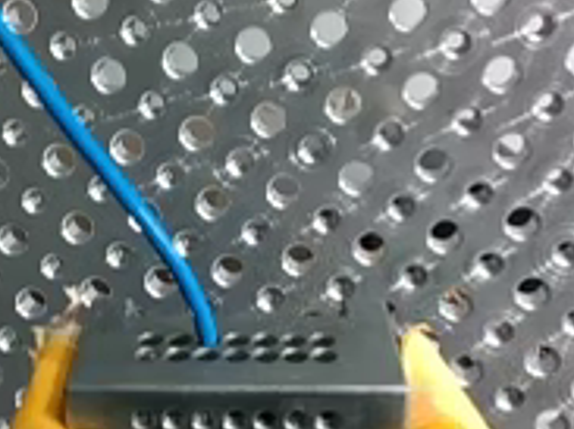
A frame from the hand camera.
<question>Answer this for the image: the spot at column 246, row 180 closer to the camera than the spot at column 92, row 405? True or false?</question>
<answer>False.</answer>
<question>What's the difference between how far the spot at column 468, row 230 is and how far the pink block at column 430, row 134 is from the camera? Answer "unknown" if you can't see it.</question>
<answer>unknown</answer>
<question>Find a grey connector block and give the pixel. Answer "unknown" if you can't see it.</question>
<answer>column 233, row 386</answer>
